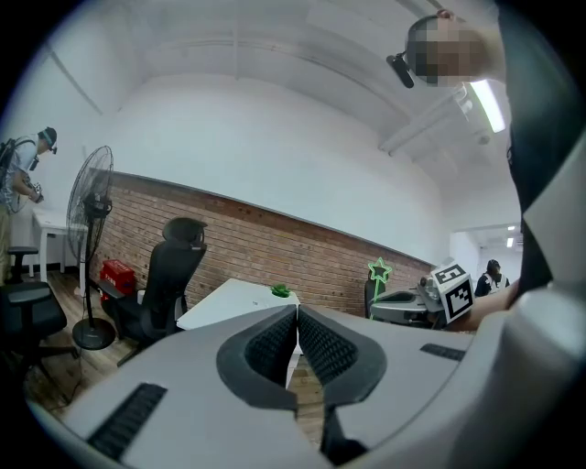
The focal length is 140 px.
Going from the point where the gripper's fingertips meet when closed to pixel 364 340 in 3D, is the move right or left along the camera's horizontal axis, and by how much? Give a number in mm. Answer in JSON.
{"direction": "right", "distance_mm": 25}

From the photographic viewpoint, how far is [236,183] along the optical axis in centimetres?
109.7

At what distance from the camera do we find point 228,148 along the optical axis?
109.1cm

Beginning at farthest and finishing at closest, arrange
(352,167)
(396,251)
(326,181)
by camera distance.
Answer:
1. (396,251)
2. (352,167)
3. (326,181)

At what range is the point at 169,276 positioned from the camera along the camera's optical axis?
2.092ft

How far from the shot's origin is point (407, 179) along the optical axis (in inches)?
67.42

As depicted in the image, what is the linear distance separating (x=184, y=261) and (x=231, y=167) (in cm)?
86.4

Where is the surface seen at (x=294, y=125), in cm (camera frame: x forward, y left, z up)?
(127.9, 1.1, 121.2)

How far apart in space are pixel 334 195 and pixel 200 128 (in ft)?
5.070

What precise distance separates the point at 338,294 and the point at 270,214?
3.615 feet

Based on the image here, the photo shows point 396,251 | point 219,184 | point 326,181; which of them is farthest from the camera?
point 396,251

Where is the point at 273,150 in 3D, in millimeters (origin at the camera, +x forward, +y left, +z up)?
(1199, 212, 817)

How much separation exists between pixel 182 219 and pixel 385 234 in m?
1.896

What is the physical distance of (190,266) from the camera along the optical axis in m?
0.816

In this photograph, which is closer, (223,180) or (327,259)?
(223,180)

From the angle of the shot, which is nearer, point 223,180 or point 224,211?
point 223,180

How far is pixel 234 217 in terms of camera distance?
1202 millimetres

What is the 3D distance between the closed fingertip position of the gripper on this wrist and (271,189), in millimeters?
1177

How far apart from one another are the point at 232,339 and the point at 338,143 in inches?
72.40

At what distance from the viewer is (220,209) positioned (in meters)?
1.173

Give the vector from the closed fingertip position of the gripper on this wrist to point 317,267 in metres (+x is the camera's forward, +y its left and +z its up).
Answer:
(1.255, -0.213, -0.266)

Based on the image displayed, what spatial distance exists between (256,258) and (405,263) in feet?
6.775

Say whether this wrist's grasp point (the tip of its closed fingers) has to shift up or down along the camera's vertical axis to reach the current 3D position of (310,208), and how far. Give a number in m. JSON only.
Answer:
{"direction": "up", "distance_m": 0.303}

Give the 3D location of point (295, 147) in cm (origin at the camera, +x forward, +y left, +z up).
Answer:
(126.0, 0.1, 88.5)

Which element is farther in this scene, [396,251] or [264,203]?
[396,251]

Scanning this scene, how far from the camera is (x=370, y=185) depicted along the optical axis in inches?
57.85

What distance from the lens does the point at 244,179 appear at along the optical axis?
3.657ft
